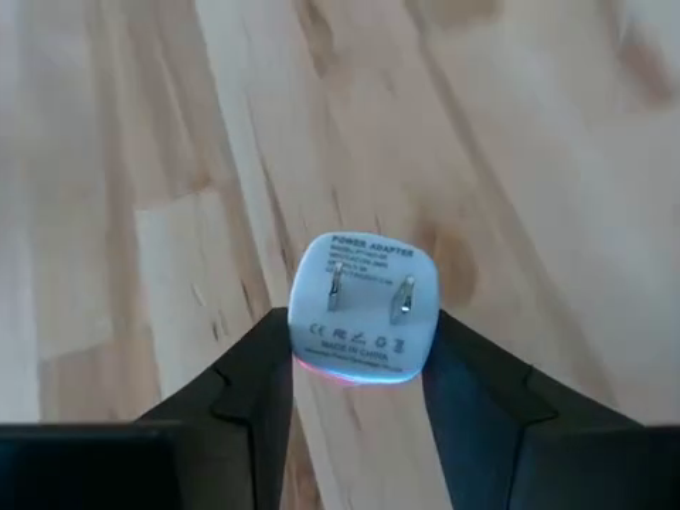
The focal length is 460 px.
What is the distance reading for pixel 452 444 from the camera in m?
0.085

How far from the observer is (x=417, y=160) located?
0.185 meters

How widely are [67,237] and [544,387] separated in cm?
17.8

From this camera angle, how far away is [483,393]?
72 millimetres

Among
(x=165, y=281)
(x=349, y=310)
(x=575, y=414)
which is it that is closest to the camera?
(x=575, y=414)

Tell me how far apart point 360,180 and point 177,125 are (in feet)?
0.272

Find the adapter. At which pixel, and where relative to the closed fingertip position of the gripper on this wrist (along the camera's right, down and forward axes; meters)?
(364, 308), offset (0.002, -0.009, -0.016)

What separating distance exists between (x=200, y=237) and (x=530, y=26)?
0.169 meters

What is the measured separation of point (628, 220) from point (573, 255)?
26mm

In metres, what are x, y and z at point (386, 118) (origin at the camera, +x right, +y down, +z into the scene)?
(0.019, -0.057, 0.192)

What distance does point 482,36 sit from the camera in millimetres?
205

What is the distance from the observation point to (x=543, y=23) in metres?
0.207

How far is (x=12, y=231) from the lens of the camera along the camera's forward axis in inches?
7.01

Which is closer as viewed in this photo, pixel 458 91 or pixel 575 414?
pixel 575 414

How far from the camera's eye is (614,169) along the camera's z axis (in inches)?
7.12

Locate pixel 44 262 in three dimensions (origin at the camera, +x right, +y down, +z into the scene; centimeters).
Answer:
(-11.7, 0.3, 17.3)

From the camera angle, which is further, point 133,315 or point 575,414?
point 133,315

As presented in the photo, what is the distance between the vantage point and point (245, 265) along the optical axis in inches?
6.73
